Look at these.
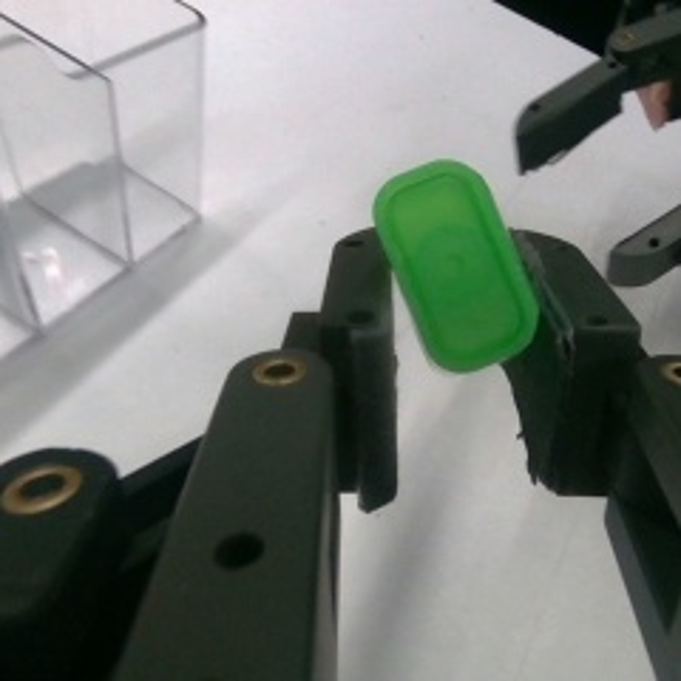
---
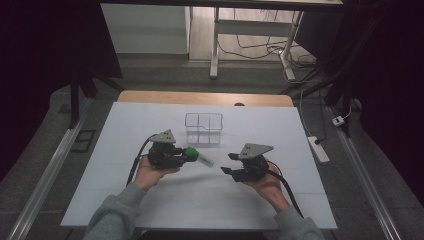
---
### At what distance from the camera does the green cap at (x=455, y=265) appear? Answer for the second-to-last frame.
Around 0.093 m.

